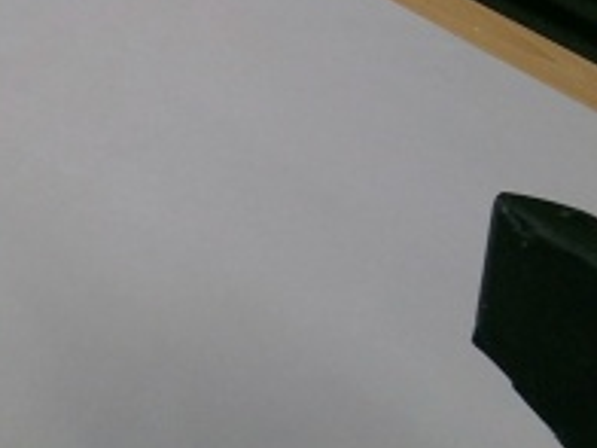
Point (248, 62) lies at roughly 31 centimeters from the camera.
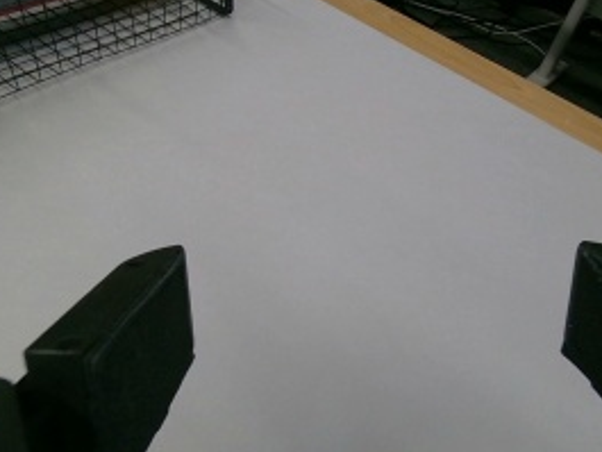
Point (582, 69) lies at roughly 162 centimeters from the camera.
